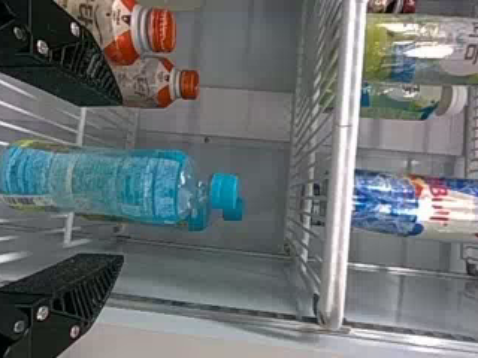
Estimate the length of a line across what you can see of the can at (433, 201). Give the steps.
Actual size ≈ 4.7 cm
Edges: (431, 238), (436, 177)
Size in the image = sqrt((436 - 431)^2 + (238 - 177)^2) = 61 px
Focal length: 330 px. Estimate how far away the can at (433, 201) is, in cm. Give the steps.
Depth = focal length * actual size / size in the image = 330 * 4.7 / 61 = 25.4 cm
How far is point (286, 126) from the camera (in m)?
0.549
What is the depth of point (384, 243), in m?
0.542
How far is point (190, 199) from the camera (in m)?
0.273
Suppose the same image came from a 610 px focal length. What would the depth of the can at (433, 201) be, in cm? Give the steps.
Depth = focal length * actual size / size in the image = 610 * 4.7 / 61 = 47.0 cm
